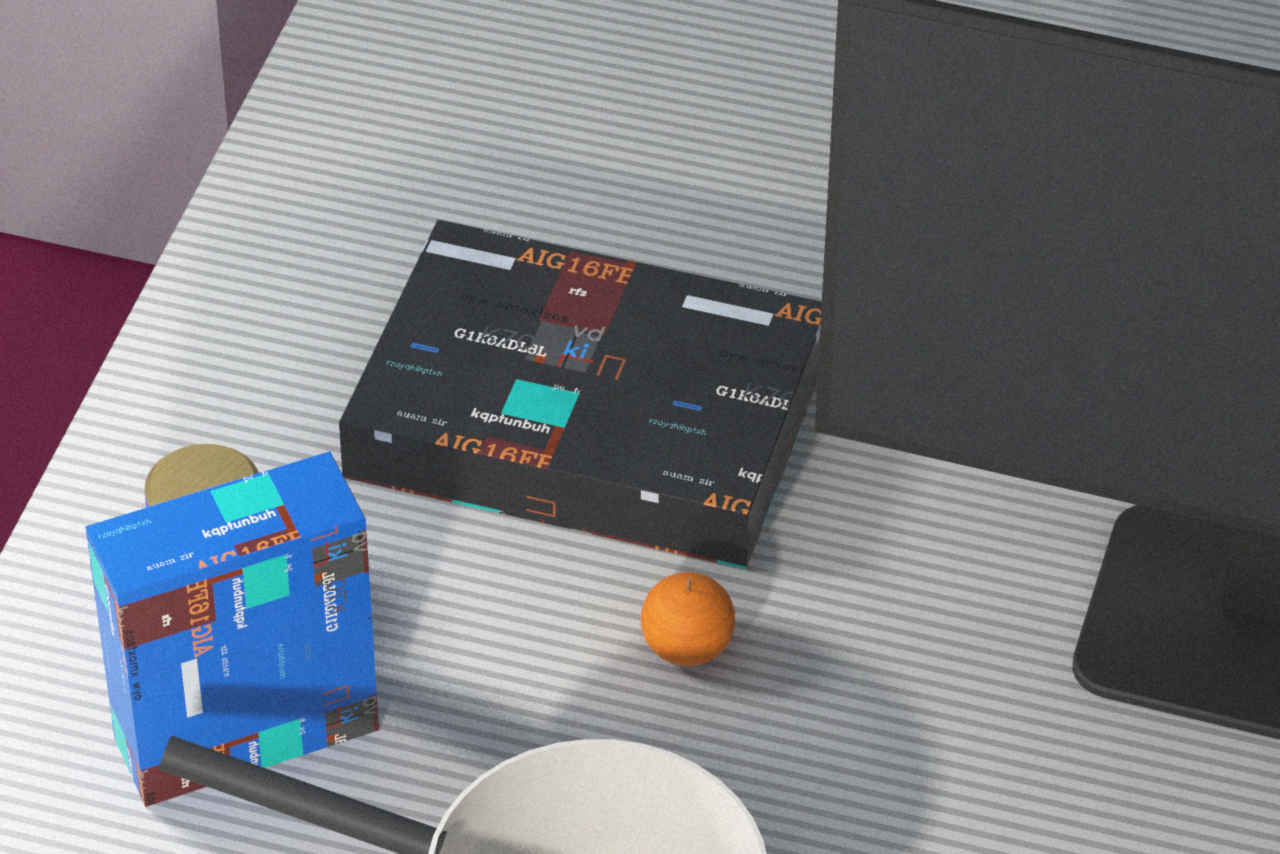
**Is the box at (x=237, y=621) nearer to the point the photo was taken from than pixel (x=620, y=175)? Write 1 for yes and 0 for no.**
1

**Depth to pixel (x=10, y=716), please.**
It's 2.61 m away.

**Is it more than 2 m from the camera to pixel (x=533, y=354)? Write 1 for yes and 0 for no.**
1

**Estimate the camera's range to pixel (x=513, y=279).**
That's 2.80 m.

